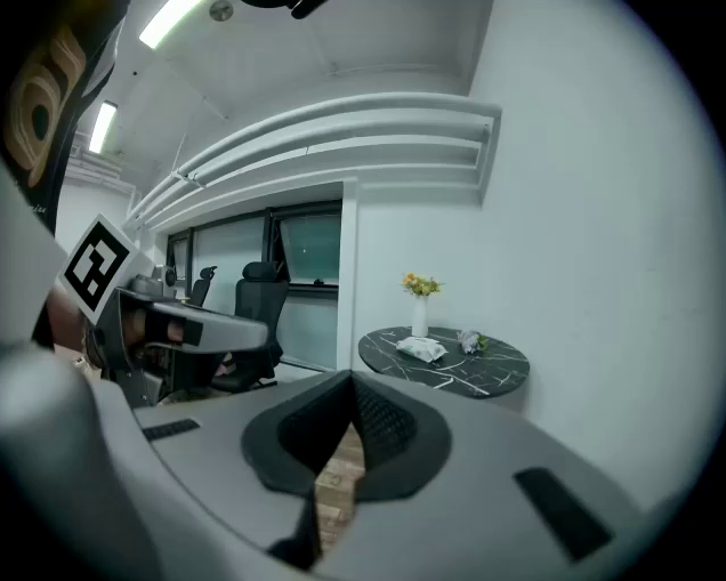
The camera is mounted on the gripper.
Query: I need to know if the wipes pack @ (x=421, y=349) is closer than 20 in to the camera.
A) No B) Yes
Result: A
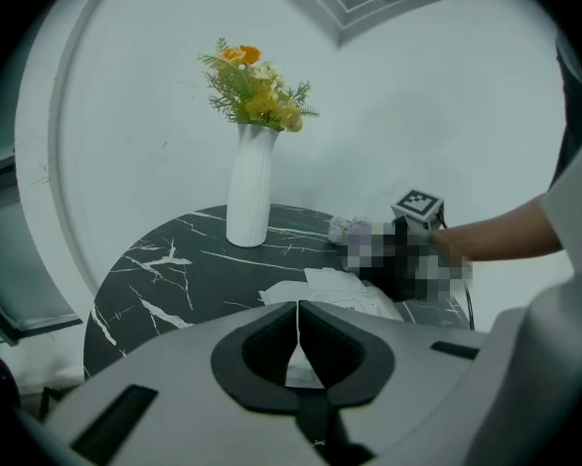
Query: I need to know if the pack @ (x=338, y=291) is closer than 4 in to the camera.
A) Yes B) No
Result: B
